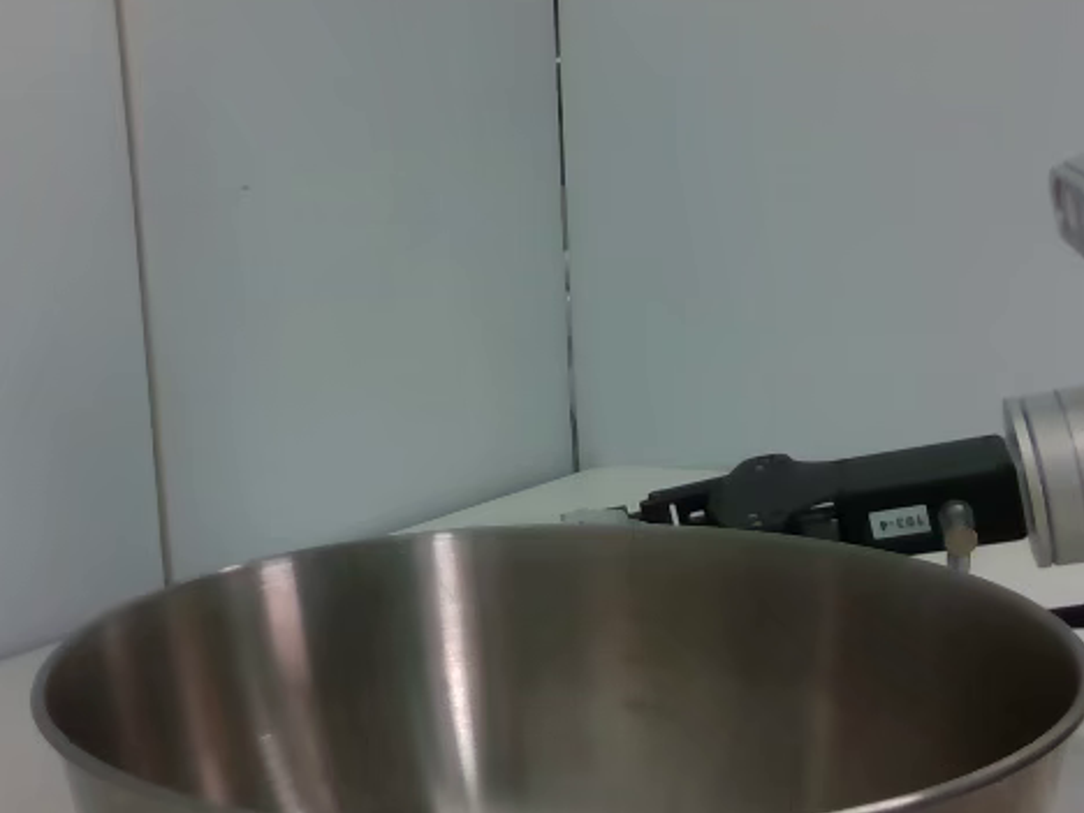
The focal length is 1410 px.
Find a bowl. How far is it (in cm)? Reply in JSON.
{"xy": [552, 760], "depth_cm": 40.4}
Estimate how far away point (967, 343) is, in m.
0.812
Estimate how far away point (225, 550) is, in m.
0.734
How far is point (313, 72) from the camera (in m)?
0.759
